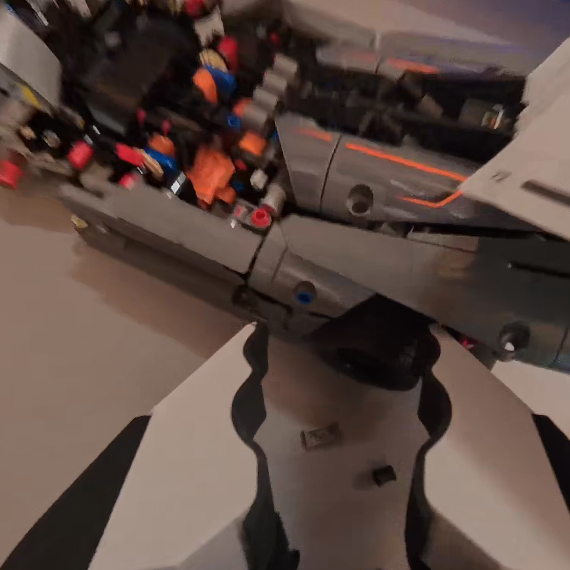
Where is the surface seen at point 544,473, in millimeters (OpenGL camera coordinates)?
(49, -35, -66)

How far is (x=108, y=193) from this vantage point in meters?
0.16

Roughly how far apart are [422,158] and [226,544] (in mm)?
113

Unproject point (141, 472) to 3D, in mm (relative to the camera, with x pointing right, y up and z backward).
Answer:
(-26, -36, -76)

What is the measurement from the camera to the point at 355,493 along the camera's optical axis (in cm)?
16.1

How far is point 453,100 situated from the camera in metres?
0.13

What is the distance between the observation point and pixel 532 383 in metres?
0.18

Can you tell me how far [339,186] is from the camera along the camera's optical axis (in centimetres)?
13.3

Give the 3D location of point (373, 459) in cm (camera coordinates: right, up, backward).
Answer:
(3.9, -7.7, -16.7)

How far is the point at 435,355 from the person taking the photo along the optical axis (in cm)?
10.9

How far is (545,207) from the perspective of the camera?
0.213 ft

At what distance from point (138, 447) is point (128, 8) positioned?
0.17m

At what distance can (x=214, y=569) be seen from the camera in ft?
0.20

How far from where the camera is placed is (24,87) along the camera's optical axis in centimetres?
16.2
